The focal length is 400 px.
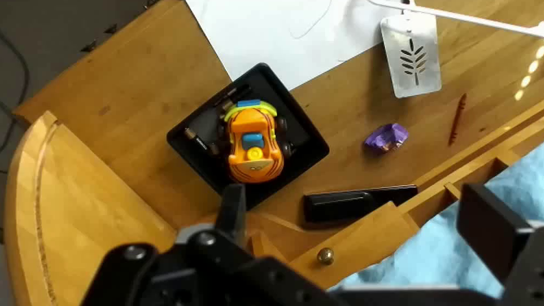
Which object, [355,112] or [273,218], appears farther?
[273,218]

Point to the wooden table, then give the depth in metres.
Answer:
(141,80), 0.553 metres

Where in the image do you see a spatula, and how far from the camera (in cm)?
(396,58), 56.4 cm

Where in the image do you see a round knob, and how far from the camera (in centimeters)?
(325,256), 48.3 centimeters

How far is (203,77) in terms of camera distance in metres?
0.564

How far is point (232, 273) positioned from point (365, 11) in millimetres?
529

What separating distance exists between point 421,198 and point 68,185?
17.69 inches

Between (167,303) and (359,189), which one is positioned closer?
(167,303)

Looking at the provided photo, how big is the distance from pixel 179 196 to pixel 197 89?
0.601 feet

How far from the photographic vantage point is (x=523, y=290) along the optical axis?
86 millimetres

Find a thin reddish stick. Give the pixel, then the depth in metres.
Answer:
(456,118), 0.650 metres

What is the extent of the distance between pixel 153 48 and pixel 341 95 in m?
0.279

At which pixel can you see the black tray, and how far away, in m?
(309, 141), 0.618 m

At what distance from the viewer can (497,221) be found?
5.14 inches

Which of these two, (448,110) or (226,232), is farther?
(448,110)

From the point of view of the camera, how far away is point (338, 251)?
49.3 centimetres

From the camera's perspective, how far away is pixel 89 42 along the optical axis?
1223 millimetres

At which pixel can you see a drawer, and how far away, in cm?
(364, 243), 49.0 cm

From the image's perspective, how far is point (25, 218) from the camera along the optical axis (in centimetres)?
40.6

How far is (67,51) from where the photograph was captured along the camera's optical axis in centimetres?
122.9

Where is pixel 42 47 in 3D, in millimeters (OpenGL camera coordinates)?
(-692, 319, -1217)

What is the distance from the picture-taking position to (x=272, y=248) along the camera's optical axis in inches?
26.81

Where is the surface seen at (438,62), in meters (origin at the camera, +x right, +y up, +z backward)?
(0.240, 0.130, -0.570)
